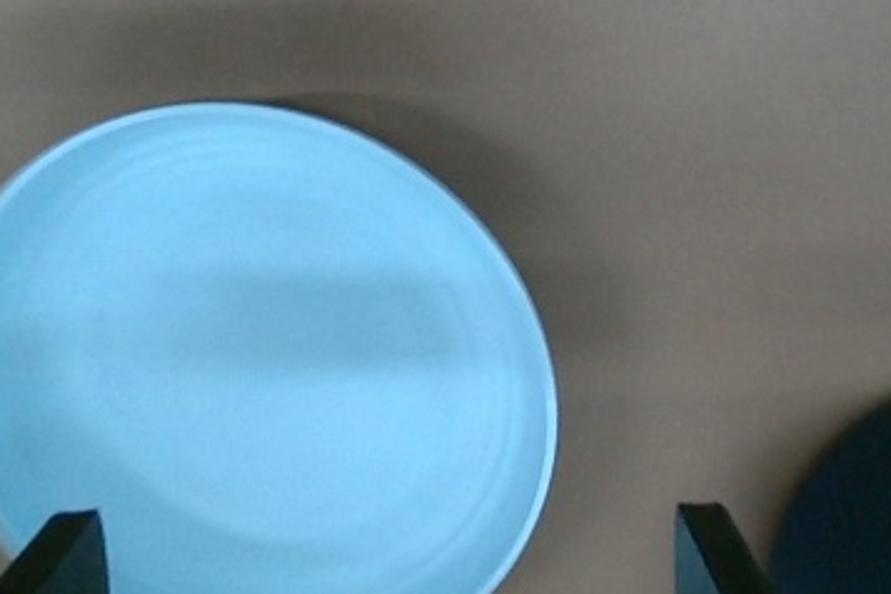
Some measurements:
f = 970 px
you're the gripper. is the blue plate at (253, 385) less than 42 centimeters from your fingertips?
yes

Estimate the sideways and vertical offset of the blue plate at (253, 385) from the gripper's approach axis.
5.7 centimeters to the left, then 3.2 centimeters down

